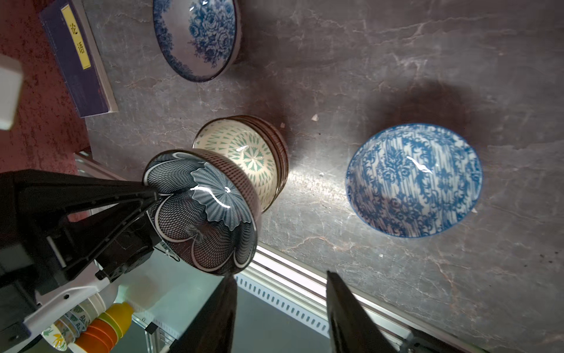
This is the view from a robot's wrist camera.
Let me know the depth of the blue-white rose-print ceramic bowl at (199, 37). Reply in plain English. Around 10.8 inches.
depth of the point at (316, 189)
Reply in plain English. It's 11.9 inches away.
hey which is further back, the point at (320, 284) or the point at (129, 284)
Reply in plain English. Looks like the point at (129, 284).
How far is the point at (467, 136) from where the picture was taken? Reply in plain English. I'd estimate 8.5 inches.
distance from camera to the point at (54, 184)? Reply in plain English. Depth: 5.2 inches.
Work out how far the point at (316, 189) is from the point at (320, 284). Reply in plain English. Straight line: 6.9 inches.
